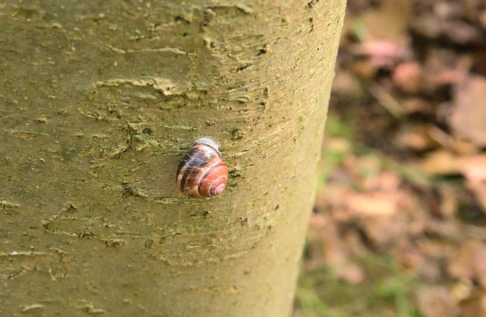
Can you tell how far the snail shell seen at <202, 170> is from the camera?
The camera is 24.9cm from the snail shell seen at <202, 170>.
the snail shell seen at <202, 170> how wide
I'd estimate 1.8cm.
